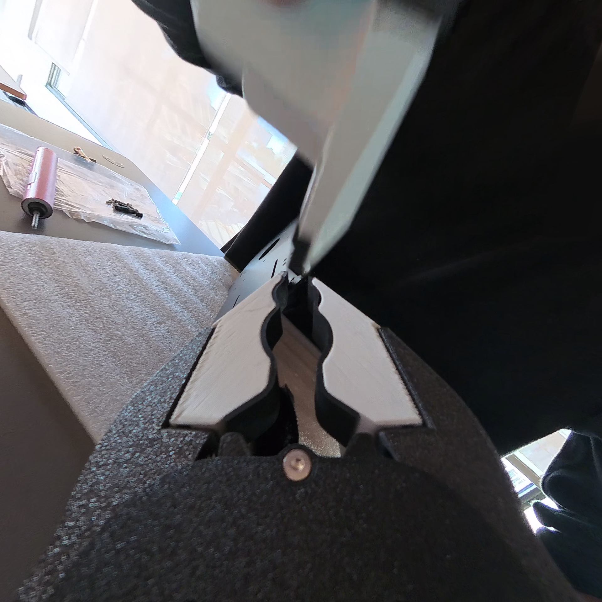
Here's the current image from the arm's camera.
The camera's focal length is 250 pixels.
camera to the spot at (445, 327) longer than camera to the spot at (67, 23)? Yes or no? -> No
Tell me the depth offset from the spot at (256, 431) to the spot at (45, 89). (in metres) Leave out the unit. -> 3.272
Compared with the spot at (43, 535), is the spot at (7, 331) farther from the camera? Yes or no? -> Yes
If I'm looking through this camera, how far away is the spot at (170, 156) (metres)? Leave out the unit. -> 2.484
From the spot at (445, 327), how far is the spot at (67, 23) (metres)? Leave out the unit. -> 5.116
